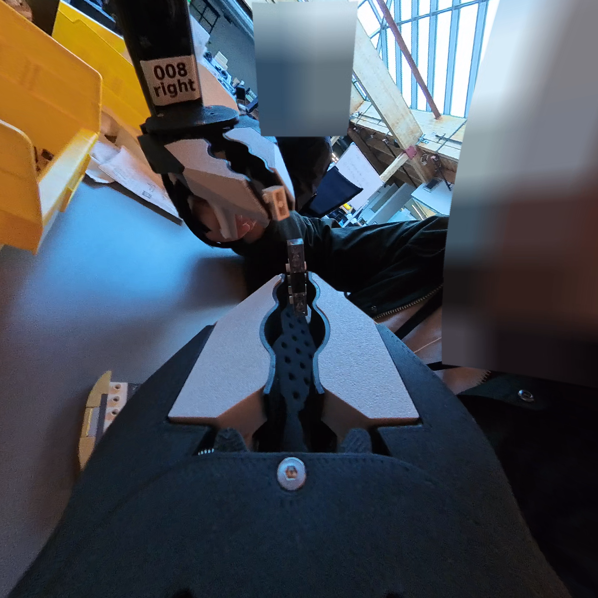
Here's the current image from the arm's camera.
* **camera range to the spot at pixel (x=399, y=364):** 3 in
* **camera range to the spot at pixel (x=132, y=5):** 6 in
* **which farther the small pale brick seen at (x=279, y=202) or the spot at pixel (x=171, y=269):** The spot at pixel (x=171, y=269)
* **line length the spot at pixel (x=20, y=486) to the spot at pixel (x=171, y=269):** 8 in
* **the spot at pixel (x=46, y=237) minus the spot at pixel (x=20, y=486) depth:** 4 in
* **nearer of the spot at pixel (x=158, y=151) and the spot at pixel (x=362, y=195):** The spot at pixel (x=158, y=151)
